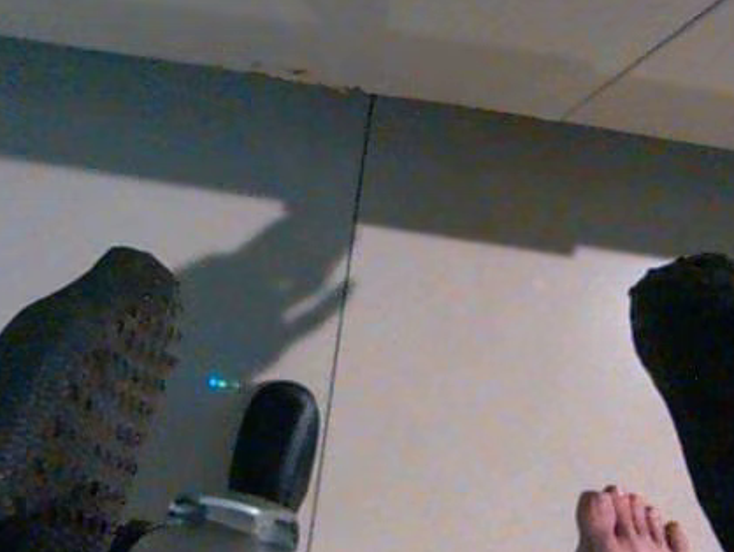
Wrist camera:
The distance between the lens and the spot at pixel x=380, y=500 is 24.6 in.
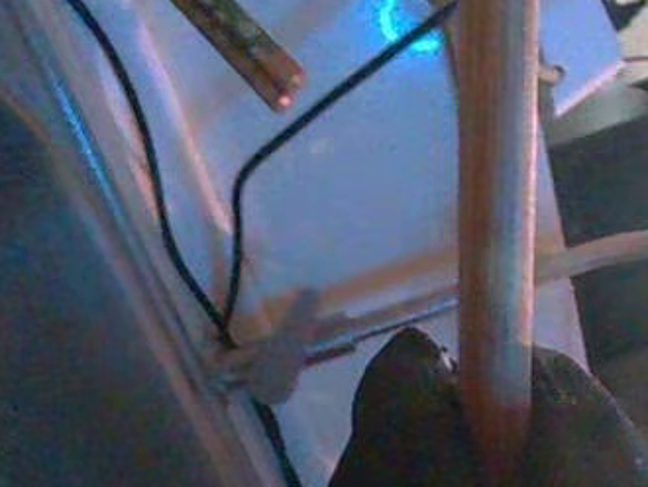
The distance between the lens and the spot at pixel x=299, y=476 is 22.7 in.
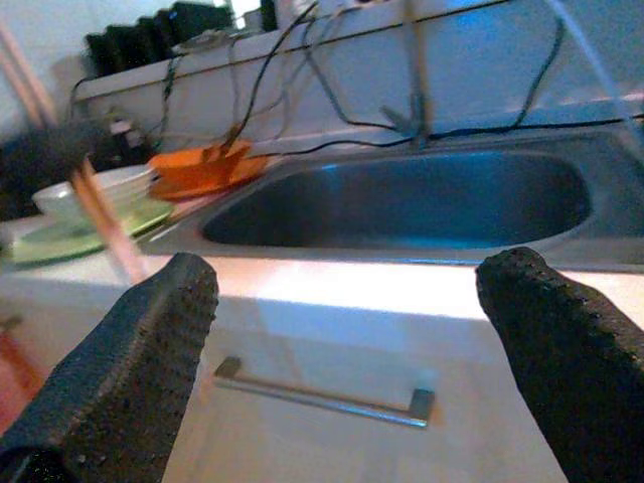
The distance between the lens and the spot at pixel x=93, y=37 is 38.2 in.
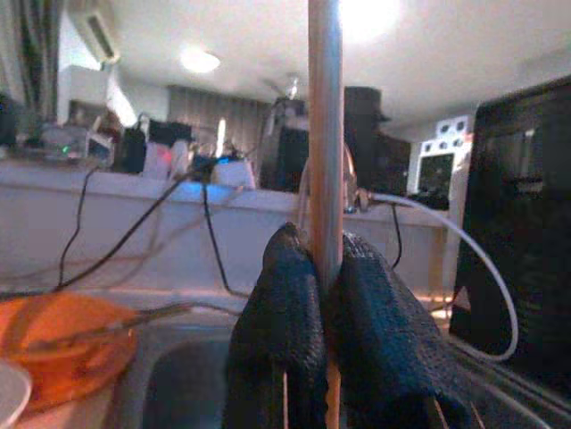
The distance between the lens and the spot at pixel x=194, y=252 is 24.4 in.
